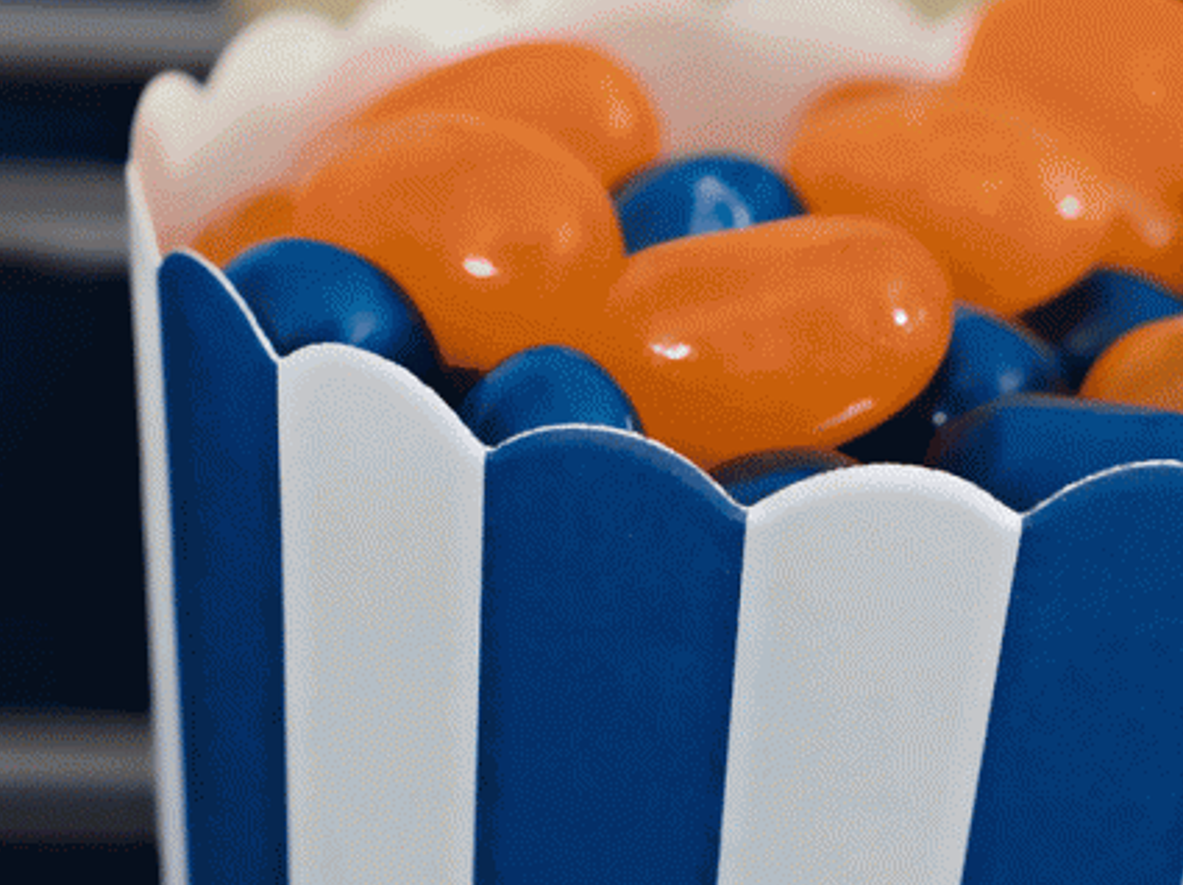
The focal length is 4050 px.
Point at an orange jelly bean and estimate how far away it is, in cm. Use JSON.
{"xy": [775, 335], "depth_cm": 18.3}
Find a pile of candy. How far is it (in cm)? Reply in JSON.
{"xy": [869, 257], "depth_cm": 18.6}
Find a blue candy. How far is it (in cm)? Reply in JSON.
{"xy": [1075, 446], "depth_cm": 17.9}
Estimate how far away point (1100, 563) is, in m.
0.175
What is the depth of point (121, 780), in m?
0.231
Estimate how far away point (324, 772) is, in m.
0.187
